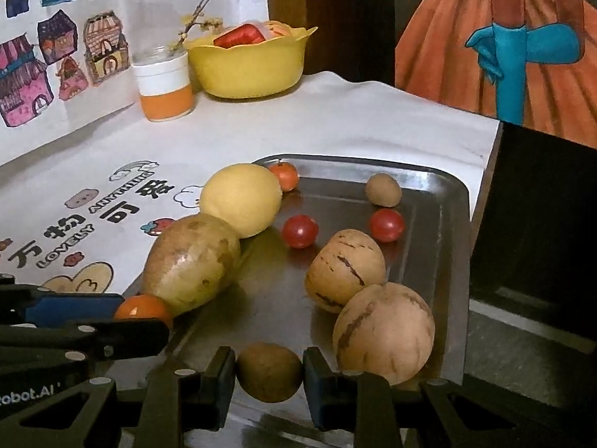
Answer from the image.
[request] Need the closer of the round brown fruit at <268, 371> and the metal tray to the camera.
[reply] The round brown fruit.
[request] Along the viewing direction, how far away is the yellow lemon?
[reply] 10.5 inches.
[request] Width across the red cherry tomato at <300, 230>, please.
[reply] 1.0 inches.
